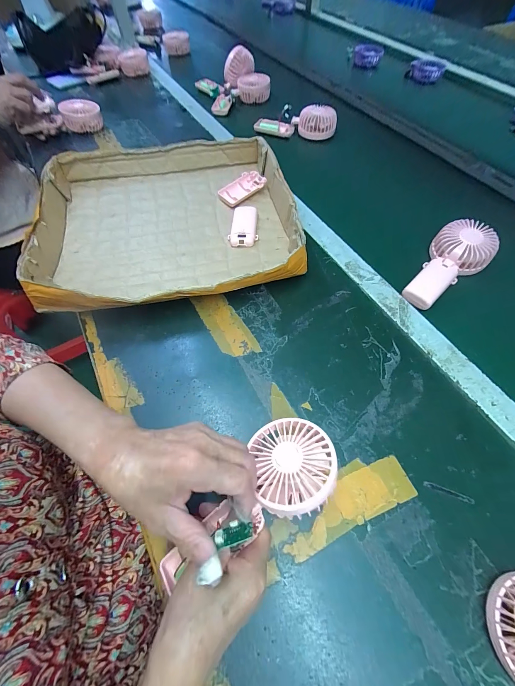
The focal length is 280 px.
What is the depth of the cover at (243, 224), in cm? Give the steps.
Opposite edges: (242, 205), (242, 247)
Actual size ~ 7.2 cm
Size in the image = 247 - 205 = 42 px
Distance from the camera = focal length * actual size / size in the image = 280 * 7.2 / 42 = 48.0 cm
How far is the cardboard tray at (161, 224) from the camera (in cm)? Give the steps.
Opposite edges: (16, 265), (305, 235)
Actual size ~ 49.3 cm
Size in the image = sqrt((305 - 16)**2 + (265 - 235)**2) = 291 px
Distance from the camera = focal length * actual size / size in the image = 280 * 49.3 / 291 = 47.4 cm
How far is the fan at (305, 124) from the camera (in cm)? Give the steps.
Opposite edges: (253, 124), (336, 124)
Actual size ~ 19.7 cm
Size in the image = 336 - 253 = 83 px
Distance from the camera = focal length * actual size / size in the image = 280 * 19.7 / 83 = 66.5 cm
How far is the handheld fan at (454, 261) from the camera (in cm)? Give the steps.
Opposite edges: (409, 303), (487, 225)
Actual size ~ 16.8 cm
Size in the image = sqrt((487 - 409)**2 + (303 - 225)**2) = 110 px
Distance from the camera = focal length * actual size / size in the image = 280 * 16.8 / 110 = 42.8 cm
